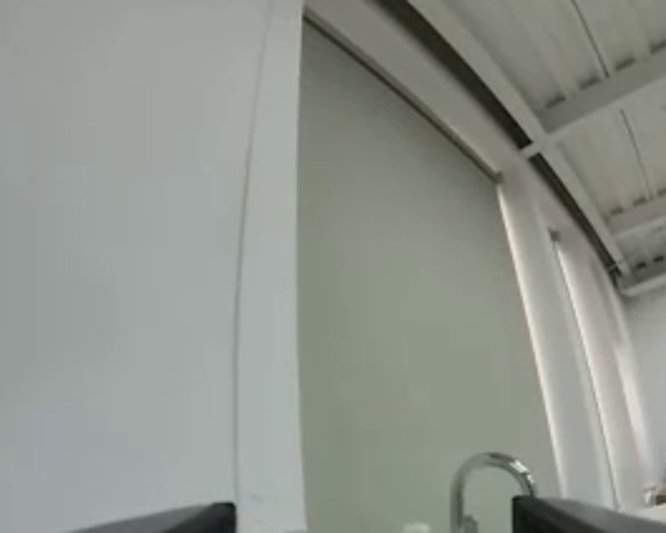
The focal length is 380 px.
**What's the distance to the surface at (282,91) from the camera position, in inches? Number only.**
29.7

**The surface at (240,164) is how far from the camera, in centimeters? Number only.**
59.5

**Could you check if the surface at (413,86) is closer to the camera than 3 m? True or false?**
true

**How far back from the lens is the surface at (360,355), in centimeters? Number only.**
83.9

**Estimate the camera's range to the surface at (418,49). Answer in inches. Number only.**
59.9

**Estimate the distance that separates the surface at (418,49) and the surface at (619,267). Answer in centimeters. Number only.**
355.5

